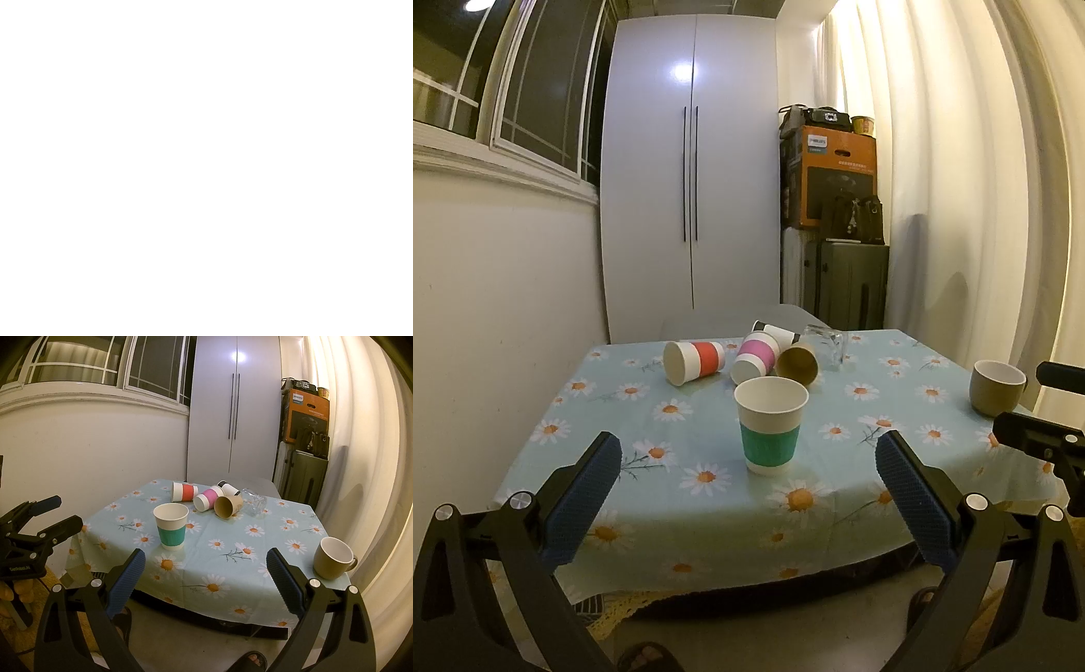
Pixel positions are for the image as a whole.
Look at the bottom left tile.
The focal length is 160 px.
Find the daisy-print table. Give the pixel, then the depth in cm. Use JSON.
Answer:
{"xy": [227, 543], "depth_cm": 38.6}

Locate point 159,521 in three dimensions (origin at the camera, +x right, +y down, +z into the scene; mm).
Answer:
(-89, 27, 306)

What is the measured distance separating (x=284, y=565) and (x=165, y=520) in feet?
0.810

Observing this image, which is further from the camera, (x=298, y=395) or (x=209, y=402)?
(x=209, y=402)

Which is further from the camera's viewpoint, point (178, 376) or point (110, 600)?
point (178, 376)

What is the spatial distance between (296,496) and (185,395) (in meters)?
1.556

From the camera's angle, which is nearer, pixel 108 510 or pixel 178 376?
pixel 108 510

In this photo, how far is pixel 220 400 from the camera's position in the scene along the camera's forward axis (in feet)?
4.686

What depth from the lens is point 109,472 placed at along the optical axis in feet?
2.658

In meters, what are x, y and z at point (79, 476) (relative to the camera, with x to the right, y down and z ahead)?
(-0.632, -0.155, 0.601)

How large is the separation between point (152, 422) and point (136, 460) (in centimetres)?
35.5

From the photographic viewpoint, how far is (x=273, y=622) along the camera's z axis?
0.282 metres

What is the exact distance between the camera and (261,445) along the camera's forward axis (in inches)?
59.92

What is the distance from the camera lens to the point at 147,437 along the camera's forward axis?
1.082m

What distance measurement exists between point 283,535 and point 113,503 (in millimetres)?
597

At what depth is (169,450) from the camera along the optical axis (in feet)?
4.813

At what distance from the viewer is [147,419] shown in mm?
1019

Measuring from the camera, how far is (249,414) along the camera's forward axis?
55.56 inches
